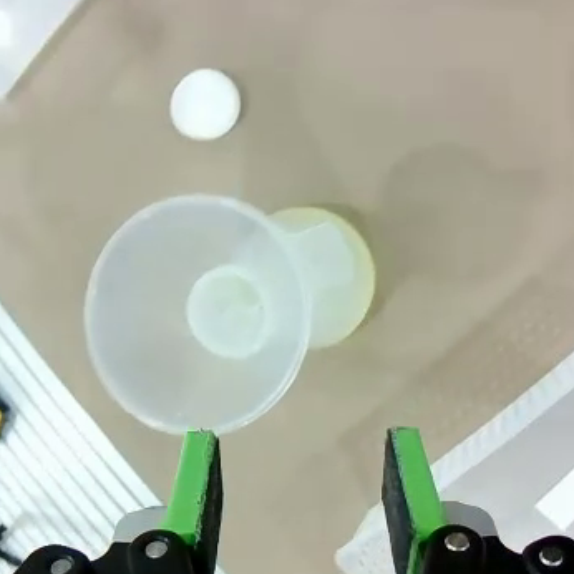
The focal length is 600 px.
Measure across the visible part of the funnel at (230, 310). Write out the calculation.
Real size ≈ 9.4 cm
Opposite edges: (138, 214), (294, 377)
Size in pixels = √((294 − 138)² + (377 − 214)²) = 226 px
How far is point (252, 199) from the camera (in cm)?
45.1
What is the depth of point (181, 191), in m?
0.466
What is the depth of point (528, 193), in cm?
39.4
